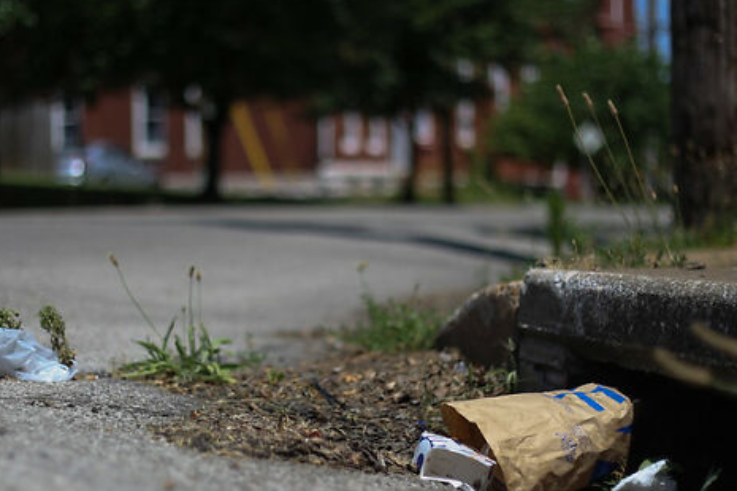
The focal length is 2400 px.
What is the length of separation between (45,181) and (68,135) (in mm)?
24395

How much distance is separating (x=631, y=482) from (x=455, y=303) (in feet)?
21.6

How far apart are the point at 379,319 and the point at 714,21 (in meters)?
3.59

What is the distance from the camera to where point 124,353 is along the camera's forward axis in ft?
35.1

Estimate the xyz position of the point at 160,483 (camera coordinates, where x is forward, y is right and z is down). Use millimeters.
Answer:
(5353, -464, 533)

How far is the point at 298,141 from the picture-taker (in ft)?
258

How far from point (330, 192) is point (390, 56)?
14700 mm

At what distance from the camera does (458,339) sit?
10943 mm

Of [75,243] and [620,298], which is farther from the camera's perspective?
[75,243]

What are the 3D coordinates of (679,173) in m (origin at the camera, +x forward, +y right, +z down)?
(15.22, 1.96, -0.46)

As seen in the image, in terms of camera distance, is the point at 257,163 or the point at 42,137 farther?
the point at 257,163

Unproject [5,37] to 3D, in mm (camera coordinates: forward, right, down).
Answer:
(39062, -5926, -3404)

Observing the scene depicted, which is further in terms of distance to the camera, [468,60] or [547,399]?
[468,60]

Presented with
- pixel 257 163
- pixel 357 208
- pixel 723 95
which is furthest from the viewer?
pixel 257 163

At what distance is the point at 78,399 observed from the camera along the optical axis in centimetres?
804

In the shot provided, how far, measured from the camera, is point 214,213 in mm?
37202

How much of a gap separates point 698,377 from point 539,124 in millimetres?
63148

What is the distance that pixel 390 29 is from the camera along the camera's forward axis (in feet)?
178

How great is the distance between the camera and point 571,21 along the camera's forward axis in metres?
61.5

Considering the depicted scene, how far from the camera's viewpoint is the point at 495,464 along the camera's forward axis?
25.2 feet

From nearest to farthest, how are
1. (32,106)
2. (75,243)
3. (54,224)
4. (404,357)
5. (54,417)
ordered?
1. (54,417)
2. (404,357)
3. (75,243)
4. (54,224)
5. (32,106)

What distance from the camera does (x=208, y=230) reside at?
26479mm

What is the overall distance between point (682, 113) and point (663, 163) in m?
1.43
